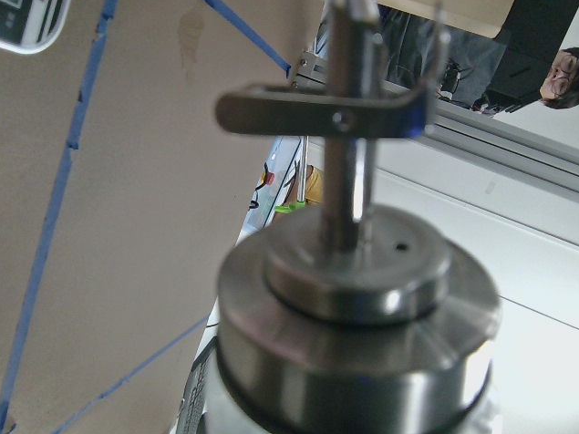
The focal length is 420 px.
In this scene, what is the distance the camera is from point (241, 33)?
410mm

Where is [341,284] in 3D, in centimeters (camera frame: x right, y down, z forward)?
(1.4, 1.8, 11.0)

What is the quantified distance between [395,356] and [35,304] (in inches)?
10.72

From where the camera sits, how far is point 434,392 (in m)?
0.106

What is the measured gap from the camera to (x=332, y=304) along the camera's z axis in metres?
0.111

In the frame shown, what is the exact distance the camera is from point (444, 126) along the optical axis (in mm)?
551

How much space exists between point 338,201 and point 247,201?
52.5 cm

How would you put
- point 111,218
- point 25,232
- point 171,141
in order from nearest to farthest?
point 25,232 → point 111,218 → point 171,141

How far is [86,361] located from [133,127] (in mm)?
222

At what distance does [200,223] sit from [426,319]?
16.39 inches

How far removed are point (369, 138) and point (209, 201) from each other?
406mm

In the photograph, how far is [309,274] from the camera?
11.4 centimetres

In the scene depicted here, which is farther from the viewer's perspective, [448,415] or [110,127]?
[110,127]

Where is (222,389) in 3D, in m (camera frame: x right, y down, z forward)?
(-0.020, 0.051, 0.125)

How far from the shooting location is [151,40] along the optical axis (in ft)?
0.959

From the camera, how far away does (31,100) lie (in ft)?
0.726

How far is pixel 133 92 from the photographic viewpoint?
0.296 meters

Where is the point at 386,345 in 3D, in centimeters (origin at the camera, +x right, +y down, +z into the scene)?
(2.5, 3.3, 10.8)

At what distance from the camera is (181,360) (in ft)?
2.155

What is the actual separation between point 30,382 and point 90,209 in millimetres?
141

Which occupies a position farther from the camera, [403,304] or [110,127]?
[110,127]

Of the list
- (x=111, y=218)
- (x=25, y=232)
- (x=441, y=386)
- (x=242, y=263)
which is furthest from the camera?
(x=111, y=218)
